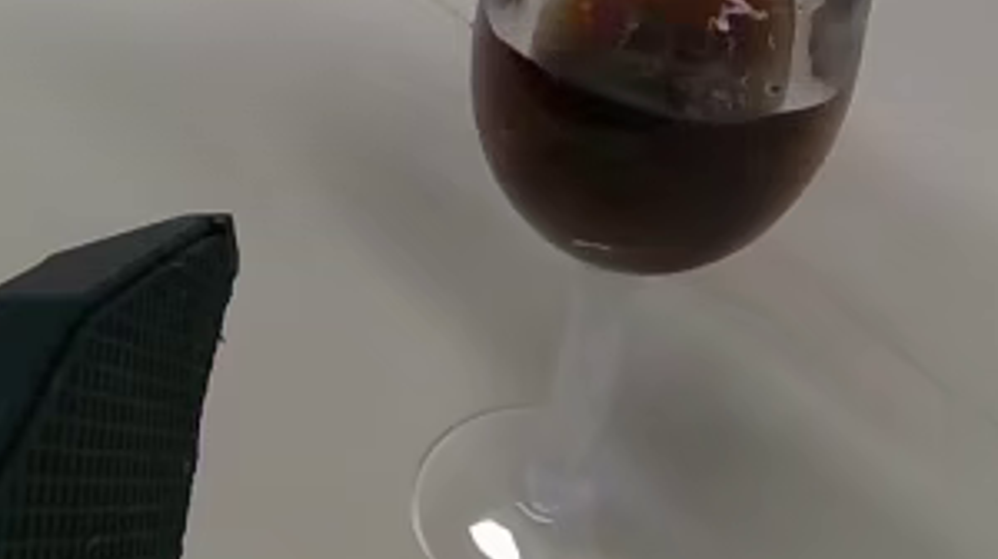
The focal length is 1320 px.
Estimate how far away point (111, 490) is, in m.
0.076
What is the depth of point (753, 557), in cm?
30.9
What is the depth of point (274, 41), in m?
0.465
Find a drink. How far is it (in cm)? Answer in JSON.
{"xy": [650, 128], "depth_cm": 22.4}
